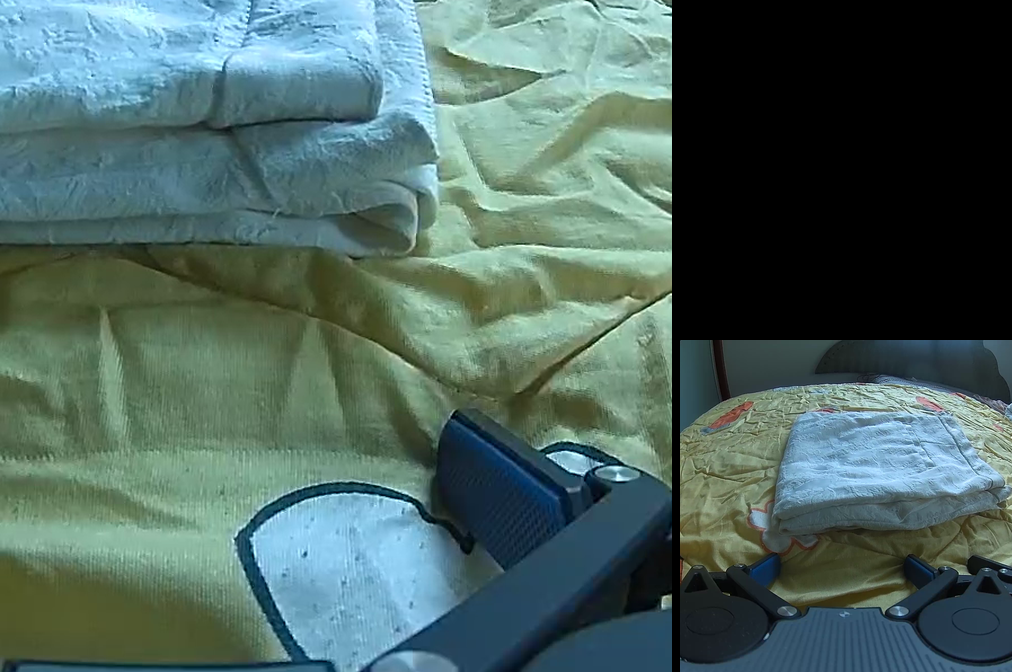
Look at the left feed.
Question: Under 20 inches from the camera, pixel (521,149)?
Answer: yes

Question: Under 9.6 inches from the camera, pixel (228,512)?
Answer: yes

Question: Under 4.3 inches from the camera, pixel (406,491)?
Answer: no

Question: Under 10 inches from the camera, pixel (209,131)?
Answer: yes

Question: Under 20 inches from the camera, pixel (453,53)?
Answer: yes

